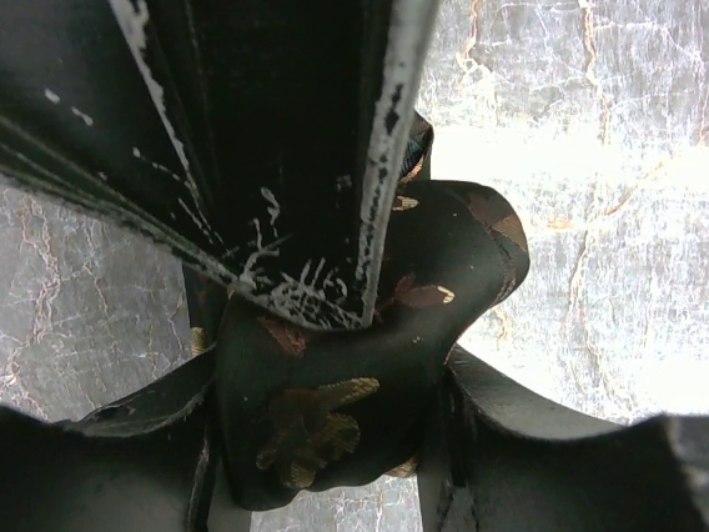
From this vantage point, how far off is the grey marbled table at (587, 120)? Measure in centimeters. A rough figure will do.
17cm
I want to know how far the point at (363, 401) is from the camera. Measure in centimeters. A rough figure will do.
8cm
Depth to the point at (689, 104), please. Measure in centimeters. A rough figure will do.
17cm
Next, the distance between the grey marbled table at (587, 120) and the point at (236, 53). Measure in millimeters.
150mm
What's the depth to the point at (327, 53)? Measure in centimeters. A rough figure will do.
5cm
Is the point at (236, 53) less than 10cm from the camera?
yep
